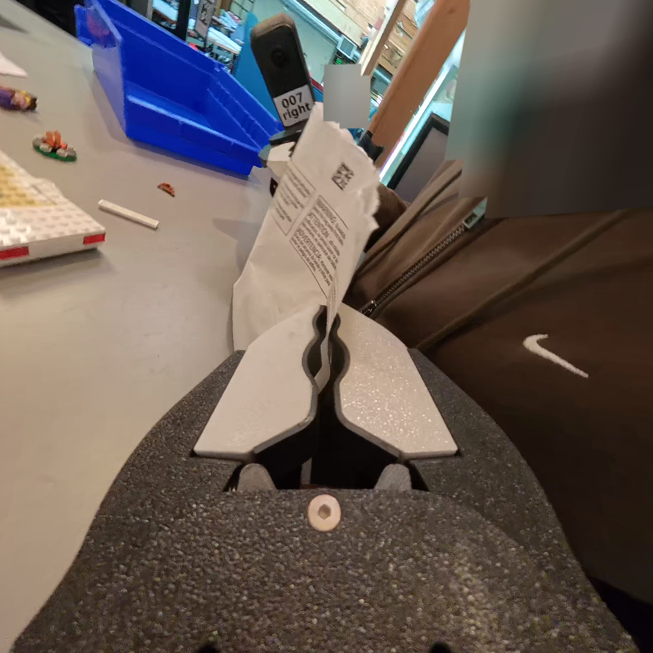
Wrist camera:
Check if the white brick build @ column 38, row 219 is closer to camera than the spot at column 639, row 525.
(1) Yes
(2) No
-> 2
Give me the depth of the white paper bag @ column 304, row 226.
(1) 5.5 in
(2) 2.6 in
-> 1
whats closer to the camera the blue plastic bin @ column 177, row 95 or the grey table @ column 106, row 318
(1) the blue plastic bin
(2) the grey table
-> 2
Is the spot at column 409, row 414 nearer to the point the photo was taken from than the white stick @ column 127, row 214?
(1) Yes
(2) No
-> 1
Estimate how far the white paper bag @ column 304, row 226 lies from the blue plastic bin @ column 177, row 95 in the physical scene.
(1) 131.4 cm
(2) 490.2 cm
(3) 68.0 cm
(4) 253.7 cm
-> 3
